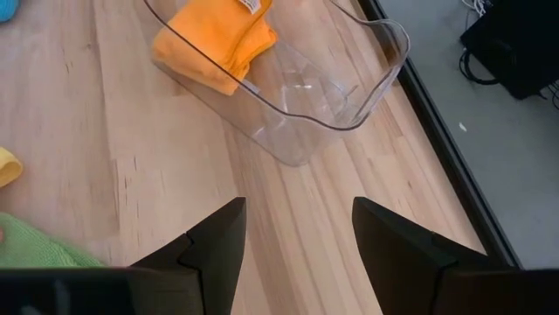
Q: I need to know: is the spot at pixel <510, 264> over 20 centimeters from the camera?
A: Yes.
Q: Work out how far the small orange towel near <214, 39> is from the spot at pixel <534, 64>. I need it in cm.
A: 220.9
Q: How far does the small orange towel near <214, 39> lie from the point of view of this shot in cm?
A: 31.0
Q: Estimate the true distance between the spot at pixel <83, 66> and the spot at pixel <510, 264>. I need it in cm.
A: 52.4
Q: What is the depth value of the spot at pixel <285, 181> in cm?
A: 31.0
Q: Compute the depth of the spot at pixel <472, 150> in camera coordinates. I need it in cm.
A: 162.8
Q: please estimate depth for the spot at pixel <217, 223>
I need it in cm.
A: 8.1
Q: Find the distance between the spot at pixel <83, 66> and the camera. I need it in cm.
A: 30.0
